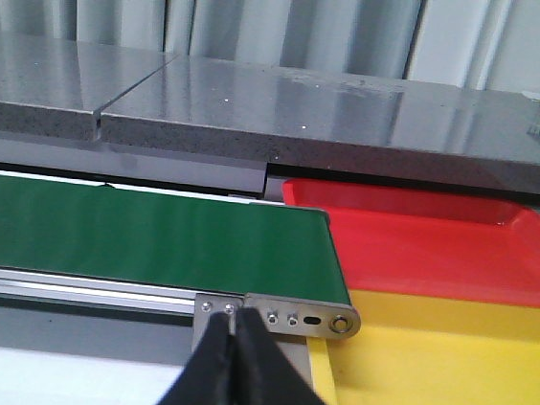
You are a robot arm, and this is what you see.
Question: what in-plane offset gets the end effector aligned with the yellow plastic tray seen at (x=437, y=377) in the wrist cam view
Round it. Don't use digits.
Answer: Right: fifteen centimetres / down: seventeen centimetres

Question: Given the gripper's current pointing direction, how far ahead of the fingertips is the yellow plastic tray seen at (x=437, y=377)? Round it. Don't use digits.
Answer: Twenty centimetres

